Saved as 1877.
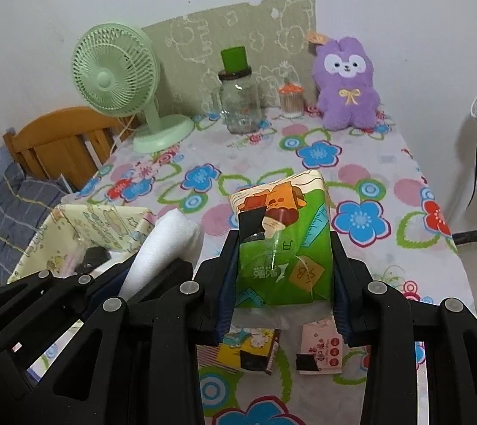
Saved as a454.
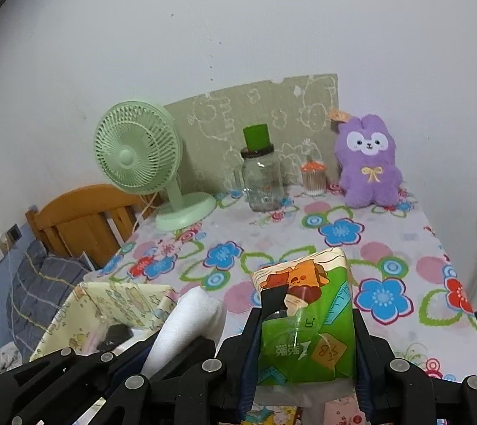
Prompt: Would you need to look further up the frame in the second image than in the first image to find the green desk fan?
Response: no

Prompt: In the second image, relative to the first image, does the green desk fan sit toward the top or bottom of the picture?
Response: bottom

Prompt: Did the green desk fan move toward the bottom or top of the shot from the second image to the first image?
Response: top

